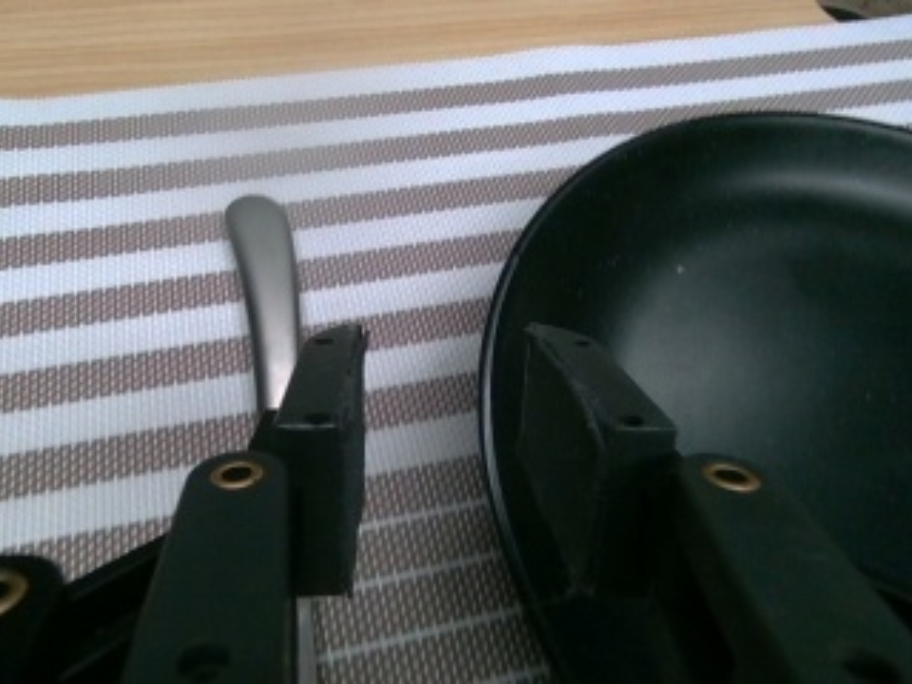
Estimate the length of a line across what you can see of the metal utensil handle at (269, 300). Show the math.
Real size ~ 1.5 cm
Endpoints: (245, 305), (298, 295)
Size in pixels = sqrt((298 - 245)**2 + (305 - 295)**2) = 54 px
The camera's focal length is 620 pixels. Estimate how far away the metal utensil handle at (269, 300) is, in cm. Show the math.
Depth = focal length * real size / size in pixels = 620 * 1.5 / 54 = 17.2 cm
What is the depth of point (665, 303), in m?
0.171
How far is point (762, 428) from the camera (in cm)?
15.6
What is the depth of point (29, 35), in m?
0.223
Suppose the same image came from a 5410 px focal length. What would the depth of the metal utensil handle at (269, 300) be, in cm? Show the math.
Depth = focal length * real size / size in pixels = 5410 * 1.5 / 54 = 150.3 cm
